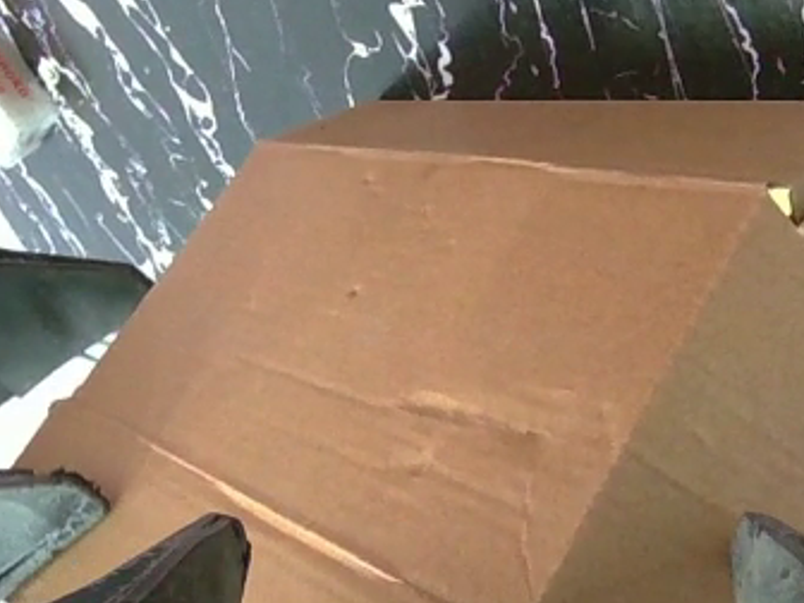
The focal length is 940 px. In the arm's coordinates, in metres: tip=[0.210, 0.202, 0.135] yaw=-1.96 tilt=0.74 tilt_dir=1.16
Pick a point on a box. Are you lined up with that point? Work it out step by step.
Box: pixel (489, 357)
Going straight down, the gripper lands at: (520, 511)
Gap right in the image ≈ -0.027 m
Gap up in the image ≈ 0.000 m
Image right, in the arm's axes = (cos(yaw), sin(yaw)) = (cos(-1.96), sin(-1.96)) = (-0.379, -0.925)
Image up, in the arm's axes = (-sin(yaw), cos(yaw)) = (0.925, -0.379)
Move = gap right × image right + gap up × image up = -0.027 × (-0.379, -0.925) + 0.000 × (0.925, -0.379) = (0.010, 0.025) m
Target = tip + move = (0.210, 0.202) + (0.010, 0.025) = (0.220, 0.227) m
Distance to move = √(0.010² + 0.025²) = 0.027 m
Lined up (within 0.02 m)? 0.027 ≥ 0.02, so no
